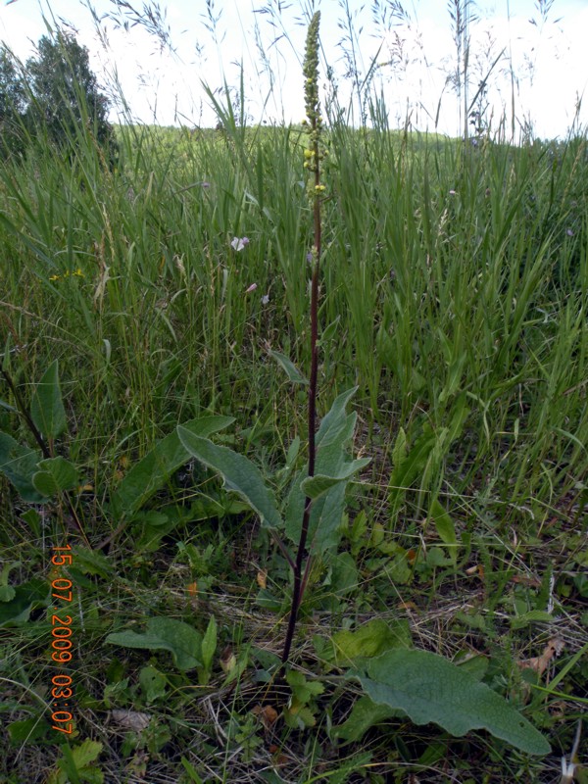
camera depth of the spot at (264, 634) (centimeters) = 87.4
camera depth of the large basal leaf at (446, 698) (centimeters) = 71.9
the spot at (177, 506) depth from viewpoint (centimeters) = 101.3
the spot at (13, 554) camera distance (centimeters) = 96.8
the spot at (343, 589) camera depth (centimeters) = 89.3
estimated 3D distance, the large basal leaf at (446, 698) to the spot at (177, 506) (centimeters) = 45.4
